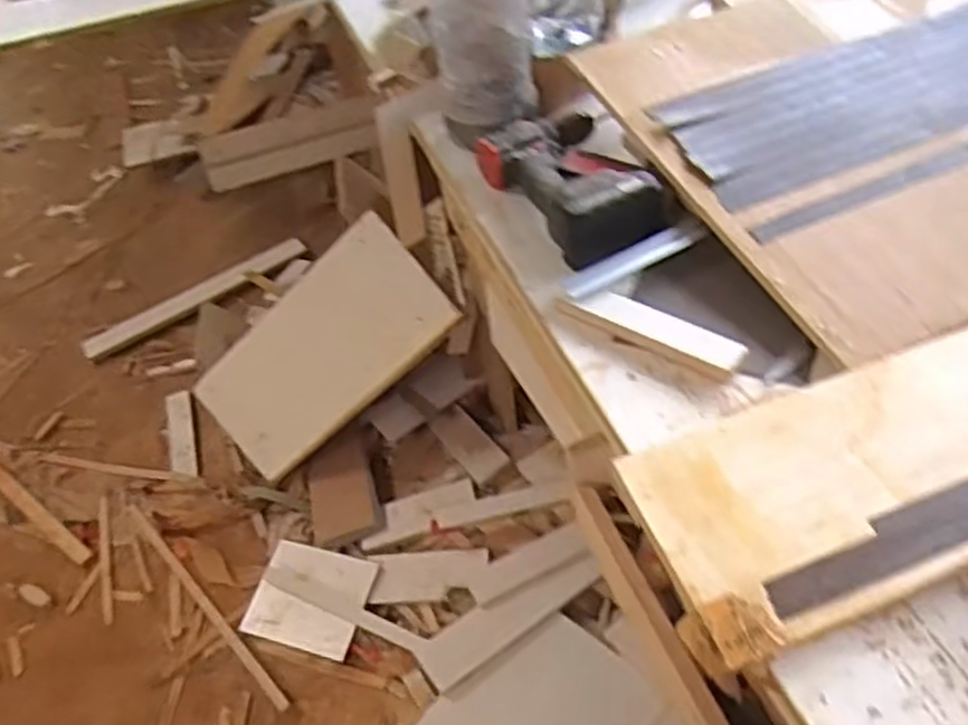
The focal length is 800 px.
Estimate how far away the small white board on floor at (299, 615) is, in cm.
145.6
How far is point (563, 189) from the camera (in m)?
0.866
